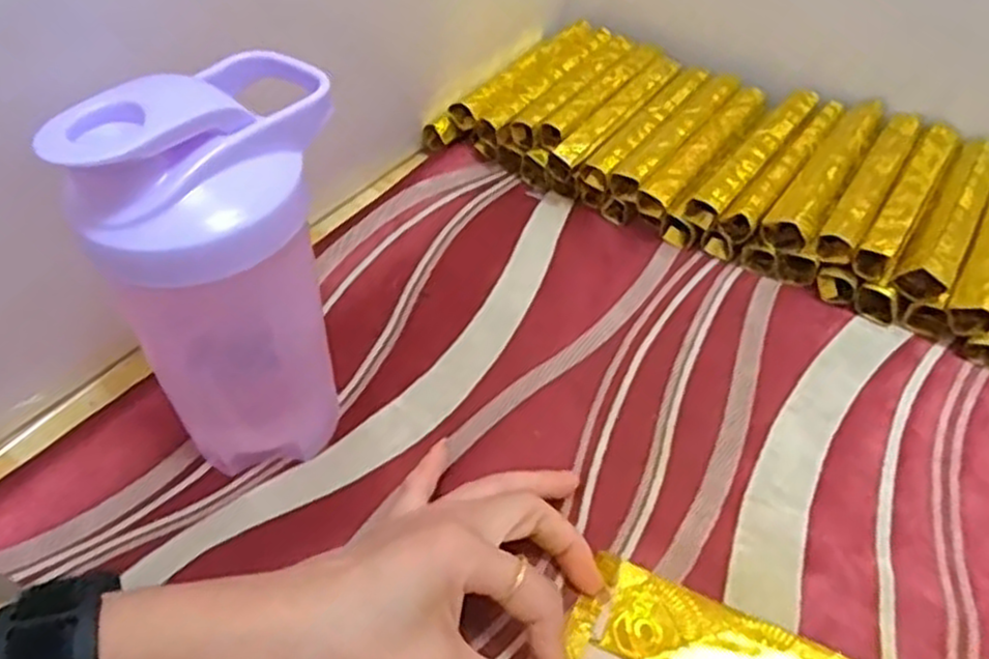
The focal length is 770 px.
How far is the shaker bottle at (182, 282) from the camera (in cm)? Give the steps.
Edges: (232, 56), (229, 475)
Actual span ~ 17.9 cm
Span in pixels = sqrt((232 - 229)**2 + (475 - 56)**2) = 419 px
Distance = focal length * actual span / span in pixels = 770 * 17.9 / 419 = 32.9 cm
